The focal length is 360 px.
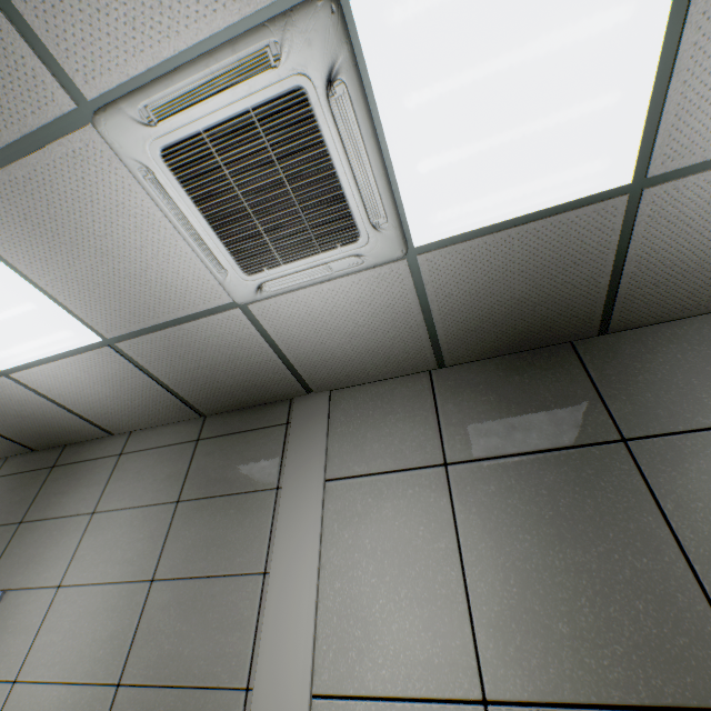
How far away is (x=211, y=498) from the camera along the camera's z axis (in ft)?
8.17

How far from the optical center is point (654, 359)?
6.73 feet

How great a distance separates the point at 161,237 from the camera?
174 centimetres

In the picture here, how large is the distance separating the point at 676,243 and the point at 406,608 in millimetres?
2215

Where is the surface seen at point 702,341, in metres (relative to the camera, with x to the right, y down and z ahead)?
(1.97, -0.08, 2.02)

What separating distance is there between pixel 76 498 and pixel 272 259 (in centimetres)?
279

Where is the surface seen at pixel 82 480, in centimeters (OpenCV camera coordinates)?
(-235, 107, 306)

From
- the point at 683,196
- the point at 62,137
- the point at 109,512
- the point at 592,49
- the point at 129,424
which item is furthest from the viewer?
the point at 129,424

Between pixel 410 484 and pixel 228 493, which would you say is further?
pixel 228 493

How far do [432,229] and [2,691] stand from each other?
3.64m

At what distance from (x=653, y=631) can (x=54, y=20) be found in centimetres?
306

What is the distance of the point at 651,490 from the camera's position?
1.68m

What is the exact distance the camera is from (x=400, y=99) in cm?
130

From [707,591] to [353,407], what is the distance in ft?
6.26

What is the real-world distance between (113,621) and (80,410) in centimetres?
162

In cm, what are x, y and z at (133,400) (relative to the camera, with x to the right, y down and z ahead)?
(-177, 36, 283)

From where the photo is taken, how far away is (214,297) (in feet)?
6.63

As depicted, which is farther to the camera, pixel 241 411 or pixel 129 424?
pixel 129 424

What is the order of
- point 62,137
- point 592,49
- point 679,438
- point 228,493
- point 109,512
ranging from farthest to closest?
1. point 109,512
2. point 228,493
3. point 679,438
4. point 62,137
5. point 592,49

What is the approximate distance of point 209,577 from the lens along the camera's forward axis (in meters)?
2.14

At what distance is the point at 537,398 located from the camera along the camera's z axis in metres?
2.14

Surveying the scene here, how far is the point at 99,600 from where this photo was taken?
7.52 feet
